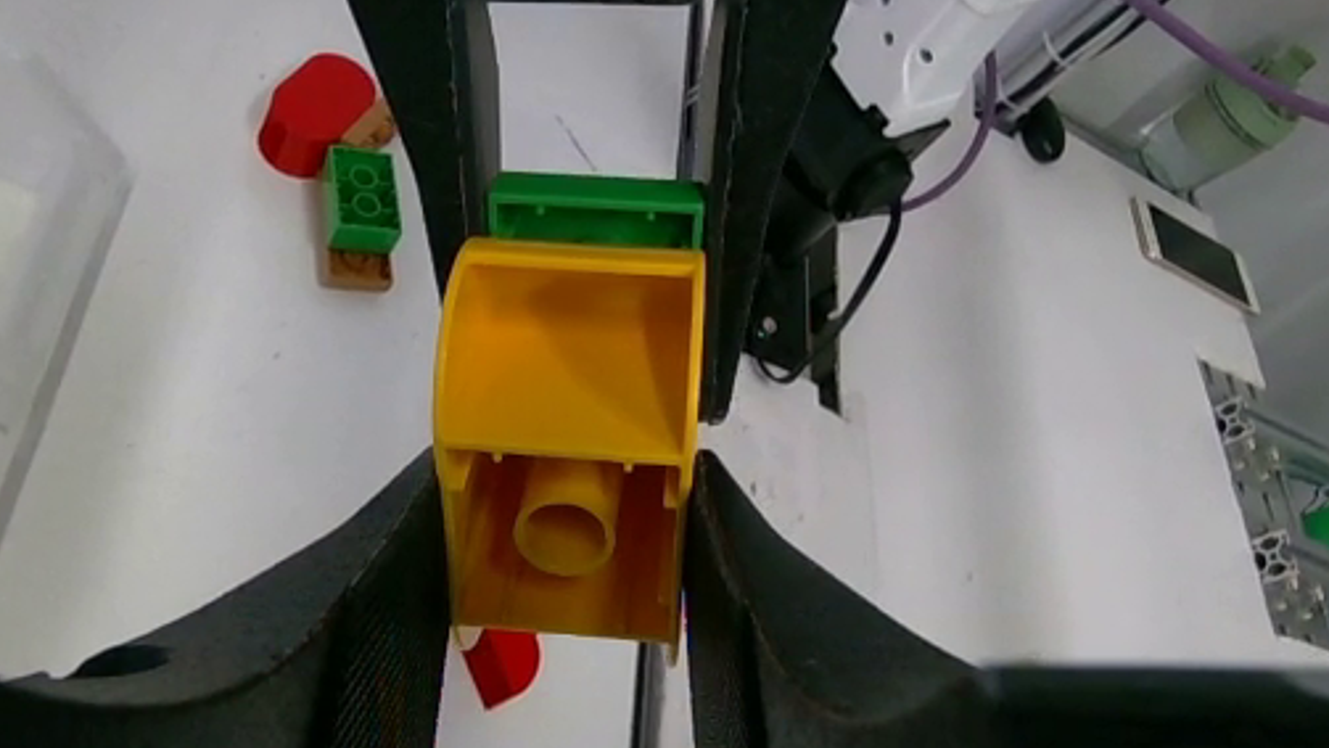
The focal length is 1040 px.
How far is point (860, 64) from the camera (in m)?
0.519
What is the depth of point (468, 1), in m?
0.142
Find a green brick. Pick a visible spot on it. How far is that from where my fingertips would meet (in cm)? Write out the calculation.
Where the fingertips would meet: pixel (568, 468), depth ≈ 14.9 cm
Green brick: pixel (535, 207), depth ≈ 15.1 cm
Forward = object depth - fingertip depth = 15.1 - 14.9 = 0.2 cm
Right of the fingertips ≈ -0.5 cm
Down from the fingertips ≈ -3.8 cm
Total distance = sqrt(forward^2 + right^2 + down^2) = sqrt(0.2^2 + (-0.5)^2 + (-3.8)^2) = 3.8 cm
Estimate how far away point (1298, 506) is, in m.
0.848
